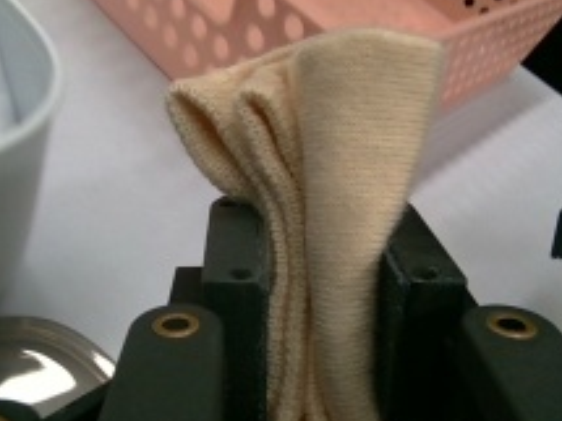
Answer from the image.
the spot at pixel column 165, row 37–the beige sock at column 325, row 241 distance (meters): 0.21
the beige sock at column 325, row 241 distance to camera (meters): 0.09
nearest to cam (the spot at pixel column 84, row 288|the spot at pixel column 286, row 419): spot at pixel column 286, row 419
the spot at pixel column 500, row 328 to the spot at pixel column 84, row 288 straight line (meters): 0.15
the spot at pixel column 461, row 302 range from camera (meters): 0.08
distance from camera to the spot at pixel column 260, row 288 (meters): 0.08
the spot at pixel column 500, row 124 z distance from camera (meters): 0.38
the spot at pixel column 500, row 328 vs the spot at pixel column 165, row 37 closest: spot at pixel column 500, row 328
